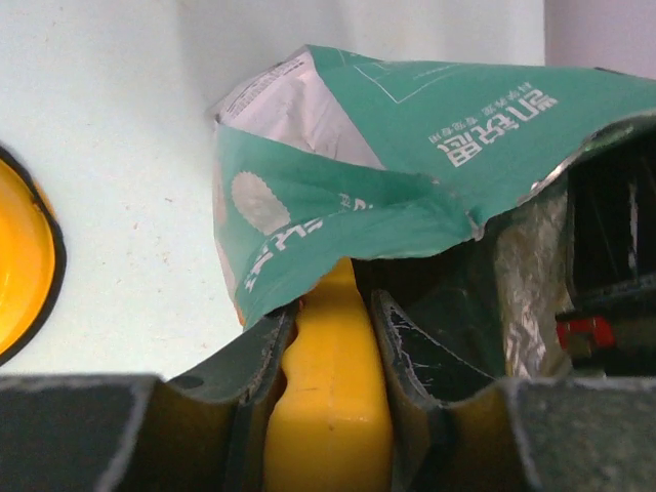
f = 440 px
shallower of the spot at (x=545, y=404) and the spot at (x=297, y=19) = spot at (x=545, y=404)
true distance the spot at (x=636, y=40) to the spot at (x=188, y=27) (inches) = 24.4
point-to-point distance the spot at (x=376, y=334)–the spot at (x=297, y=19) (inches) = 18.0
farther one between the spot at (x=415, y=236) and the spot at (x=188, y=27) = spot at (x=188, y=27)
